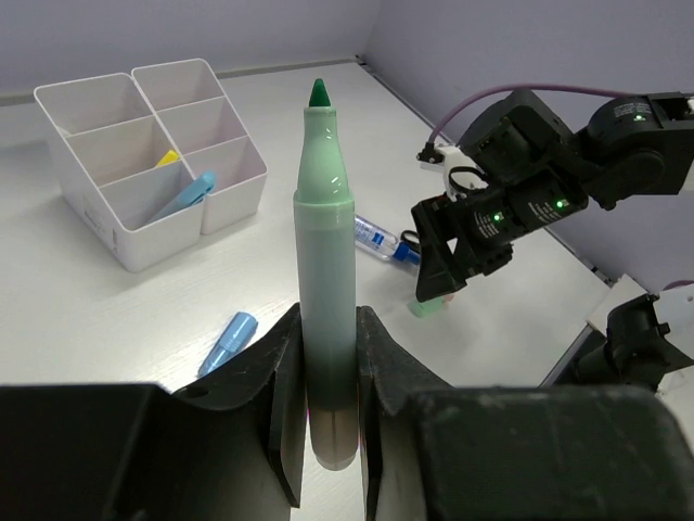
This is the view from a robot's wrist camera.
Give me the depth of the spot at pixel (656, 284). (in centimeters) Roughly 74.2 cm
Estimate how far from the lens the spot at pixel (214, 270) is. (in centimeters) Roughly 49.5 cm
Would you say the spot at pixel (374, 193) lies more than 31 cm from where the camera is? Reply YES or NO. YES
